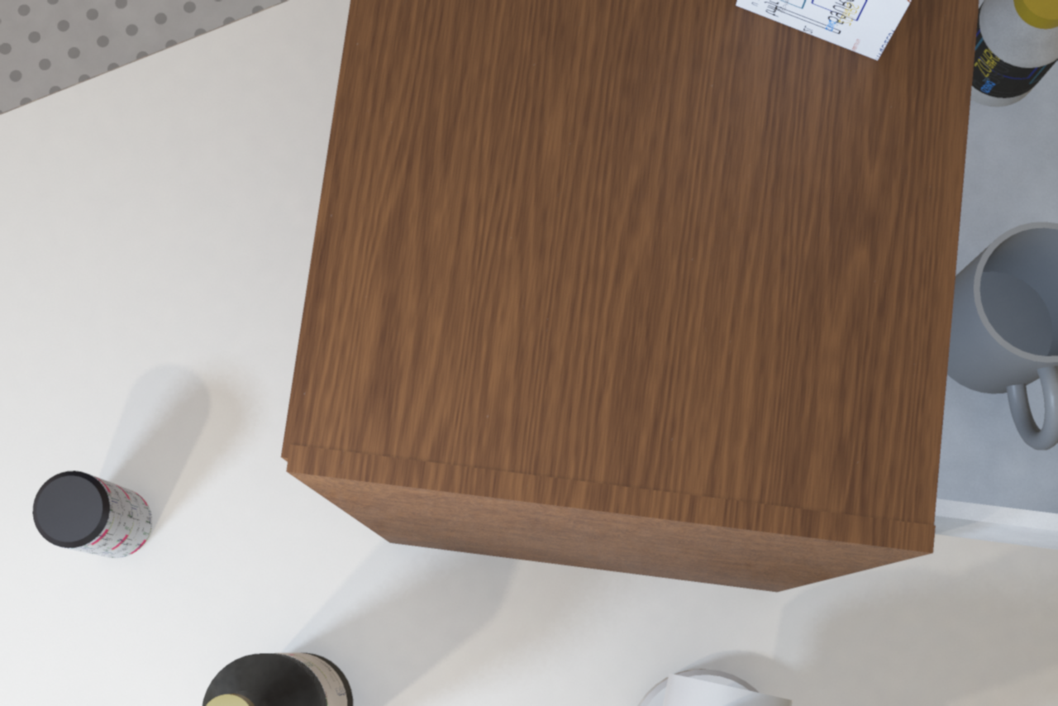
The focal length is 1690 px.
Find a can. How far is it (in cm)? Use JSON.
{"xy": [91, 515], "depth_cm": 114.7}
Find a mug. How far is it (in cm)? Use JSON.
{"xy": [1017, 319], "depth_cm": 89.5}
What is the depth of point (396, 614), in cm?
126.6
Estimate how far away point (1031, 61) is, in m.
0.849
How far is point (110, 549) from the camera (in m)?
1.208
